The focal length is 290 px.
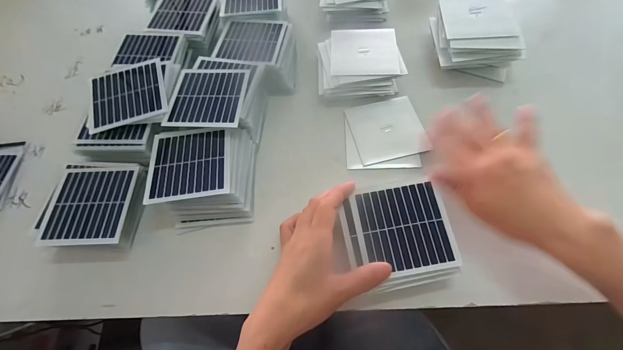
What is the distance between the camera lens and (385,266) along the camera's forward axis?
10.23 inches

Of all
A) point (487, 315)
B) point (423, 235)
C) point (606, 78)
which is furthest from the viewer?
point (487, 315)

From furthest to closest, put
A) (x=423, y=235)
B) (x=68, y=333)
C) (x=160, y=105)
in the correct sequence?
1. (x=68, y=333)
2. (x=160, y=105)
3. (x=423, y=235)

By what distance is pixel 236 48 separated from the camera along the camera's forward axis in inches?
16.46

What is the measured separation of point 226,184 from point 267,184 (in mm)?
57

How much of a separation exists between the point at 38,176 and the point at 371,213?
43.5 centimetres

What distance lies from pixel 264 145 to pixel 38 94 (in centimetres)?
37.0

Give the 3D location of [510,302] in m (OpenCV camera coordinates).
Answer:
(0.194, 0.124, 0.281)

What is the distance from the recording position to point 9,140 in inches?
16.94

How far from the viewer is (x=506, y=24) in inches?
14.73

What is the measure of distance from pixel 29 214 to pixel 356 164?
405mm

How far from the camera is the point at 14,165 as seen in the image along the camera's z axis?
39.6 centimetres

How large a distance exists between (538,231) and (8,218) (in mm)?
566

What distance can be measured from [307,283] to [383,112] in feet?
0.814

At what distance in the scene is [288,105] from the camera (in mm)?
411

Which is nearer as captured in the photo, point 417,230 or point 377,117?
point 417,230

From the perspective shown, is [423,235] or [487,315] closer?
[423,235]

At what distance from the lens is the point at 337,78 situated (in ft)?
1.267

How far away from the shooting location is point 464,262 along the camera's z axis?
0.993 ft

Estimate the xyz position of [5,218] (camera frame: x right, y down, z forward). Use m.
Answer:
(-0.368, 0.052, 0.366)

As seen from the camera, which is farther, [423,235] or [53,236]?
[53,236]

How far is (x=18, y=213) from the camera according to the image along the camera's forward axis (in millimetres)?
371

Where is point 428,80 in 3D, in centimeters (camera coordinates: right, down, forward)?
(17.9, -14.3, 44.2)
